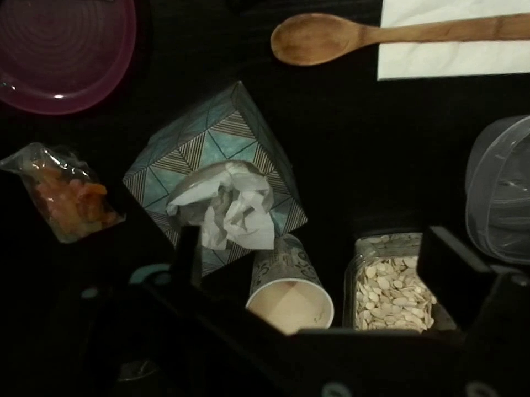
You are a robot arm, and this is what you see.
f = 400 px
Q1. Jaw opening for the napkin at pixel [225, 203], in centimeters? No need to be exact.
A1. ~8 centimeters.

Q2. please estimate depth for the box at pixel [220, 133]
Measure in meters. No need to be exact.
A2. ~0.30 meters.

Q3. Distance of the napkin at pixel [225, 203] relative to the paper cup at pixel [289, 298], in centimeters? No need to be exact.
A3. ~22 centimeters.

